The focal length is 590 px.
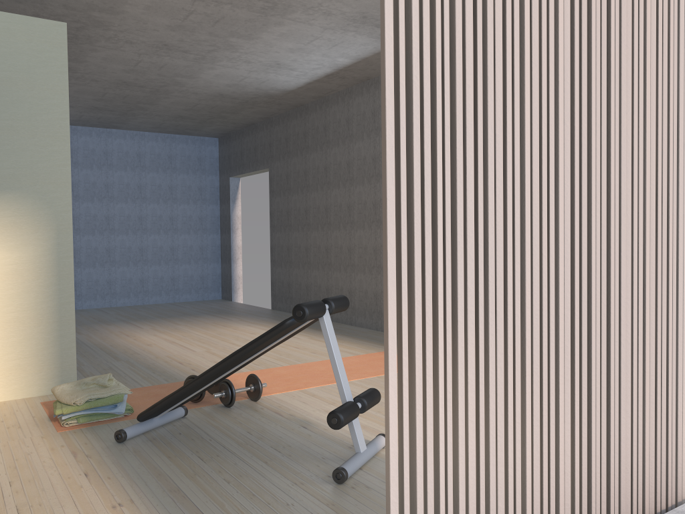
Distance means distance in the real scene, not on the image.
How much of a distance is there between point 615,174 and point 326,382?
3.04m

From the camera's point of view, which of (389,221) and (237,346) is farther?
(237,346)

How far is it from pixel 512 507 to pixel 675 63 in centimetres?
128

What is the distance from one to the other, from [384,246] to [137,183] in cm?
901

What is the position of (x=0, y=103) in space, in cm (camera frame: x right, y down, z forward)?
(-220, -99, 382)

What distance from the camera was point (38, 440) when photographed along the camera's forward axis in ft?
10.1

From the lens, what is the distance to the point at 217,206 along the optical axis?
10.2m

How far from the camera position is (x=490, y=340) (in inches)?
50.1

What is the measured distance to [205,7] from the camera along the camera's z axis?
444cm

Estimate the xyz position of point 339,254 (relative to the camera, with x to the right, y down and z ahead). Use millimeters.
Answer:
(-36, -28, 7129)

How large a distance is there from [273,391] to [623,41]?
10.2 feet

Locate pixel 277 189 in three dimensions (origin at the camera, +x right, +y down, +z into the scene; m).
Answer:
(-0.91, -0.95, 8.40)

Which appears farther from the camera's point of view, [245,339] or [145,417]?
[245,339]

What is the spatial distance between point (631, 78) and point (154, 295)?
8.99m

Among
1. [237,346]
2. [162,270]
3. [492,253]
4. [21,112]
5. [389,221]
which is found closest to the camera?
[389,221]

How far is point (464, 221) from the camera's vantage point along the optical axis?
1.25 m

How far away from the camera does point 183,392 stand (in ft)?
9.59

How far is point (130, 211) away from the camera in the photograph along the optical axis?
938 centimetres

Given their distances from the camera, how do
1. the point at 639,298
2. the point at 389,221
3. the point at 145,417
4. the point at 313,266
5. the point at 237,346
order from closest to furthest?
the point at 389,221
the point at 639,298
the point at 145,417
the point at 237,346
the point at 313,266

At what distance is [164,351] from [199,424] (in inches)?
93.7

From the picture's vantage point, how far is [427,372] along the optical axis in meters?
1.18

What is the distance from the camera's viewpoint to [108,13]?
178 inches

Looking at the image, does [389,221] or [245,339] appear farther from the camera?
[245,339]
